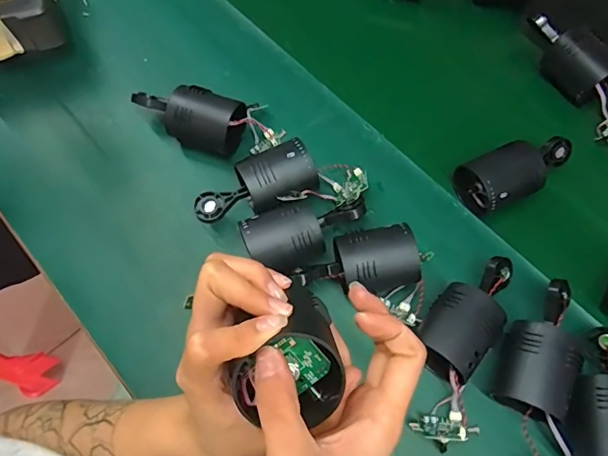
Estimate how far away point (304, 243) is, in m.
0.407
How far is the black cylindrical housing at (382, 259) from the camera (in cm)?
42.1
